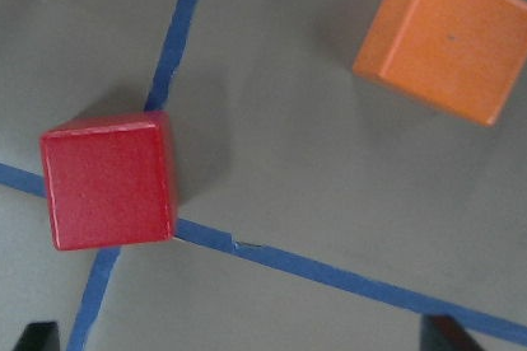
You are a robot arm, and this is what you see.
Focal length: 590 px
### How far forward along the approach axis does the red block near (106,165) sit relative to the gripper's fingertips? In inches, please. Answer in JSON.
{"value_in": 3.1}

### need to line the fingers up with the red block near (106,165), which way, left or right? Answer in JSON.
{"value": "left"}

